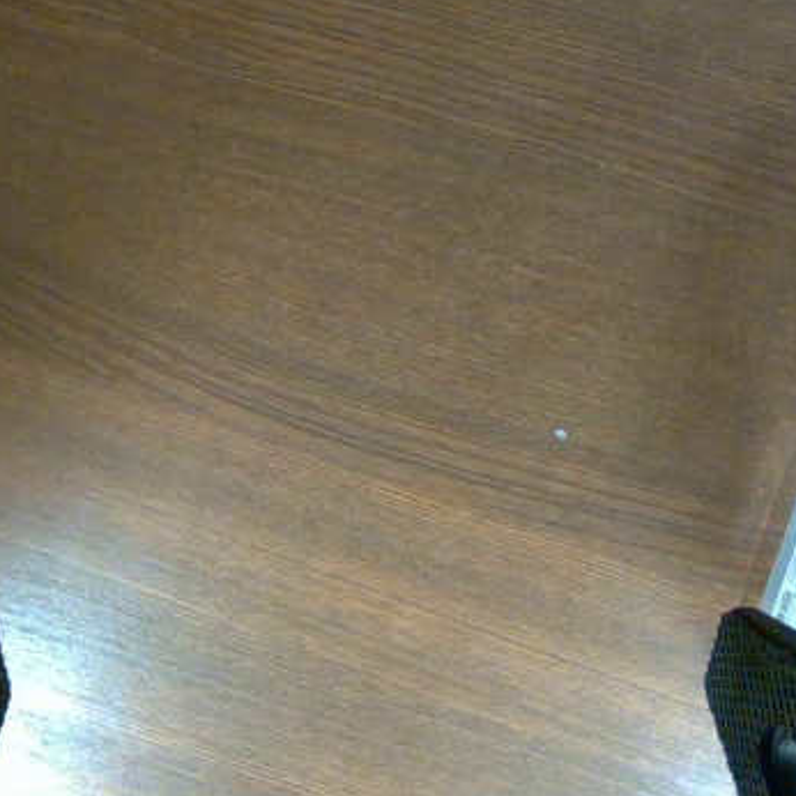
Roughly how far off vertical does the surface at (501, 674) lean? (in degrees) 90
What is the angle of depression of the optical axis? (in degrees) 84
